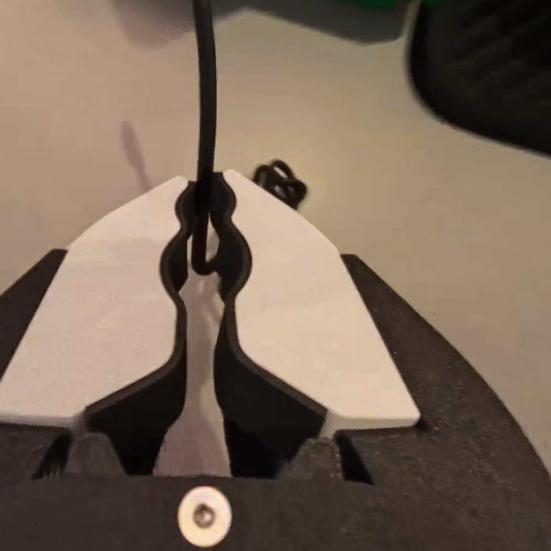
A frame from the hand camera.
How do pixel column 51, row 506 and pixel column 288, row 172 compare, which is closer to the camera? Pixel column 51, row 506
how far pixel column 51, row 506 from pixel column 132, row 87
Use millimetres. 259 mm
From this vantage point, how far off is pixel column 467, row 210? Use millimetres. 300 mm
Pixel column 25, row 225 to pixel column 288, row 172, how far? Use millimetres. 167 mm
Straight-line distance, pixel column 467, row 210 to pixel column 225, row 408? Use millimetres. 263 mm
